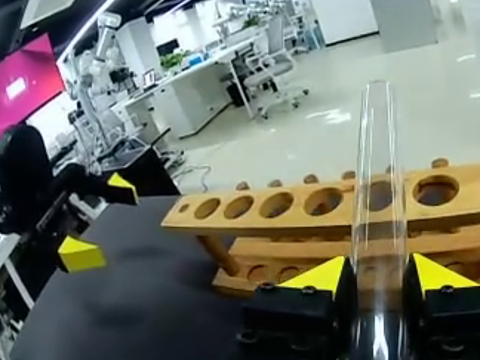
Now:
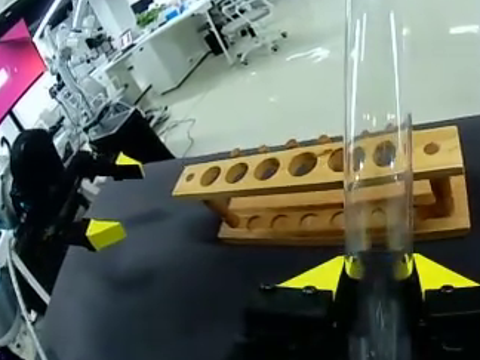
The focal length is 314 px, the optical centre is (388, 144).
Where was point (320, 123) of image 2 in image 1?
hidden
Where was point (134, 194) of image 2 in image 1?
[128, 227]
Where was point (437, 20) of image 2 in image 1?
[458, 83]
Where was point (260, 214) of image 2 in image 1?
[265, 263]
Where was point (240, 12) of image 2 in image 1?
[264, 66]
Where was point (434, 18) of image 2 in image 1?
[456, 81]
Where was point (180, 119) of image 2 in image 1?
[195, 165]
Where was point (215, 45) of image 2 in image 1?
[237, 96]
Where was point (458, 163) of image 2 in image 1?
out of view
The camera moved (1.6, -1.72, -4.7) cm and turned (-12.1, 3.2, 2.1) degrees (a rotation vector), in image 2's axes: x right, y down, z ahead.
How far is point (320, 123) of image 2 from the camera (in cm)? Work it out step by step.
Match in image 1: hidden, so can't triangulate
Depth ~ 175.3 cm
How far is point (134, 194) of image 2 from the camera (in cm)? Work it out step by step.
Match in image 1: (128, 227)
Lens distortion: too large to triangulate
Depth ~ 39.0 cm
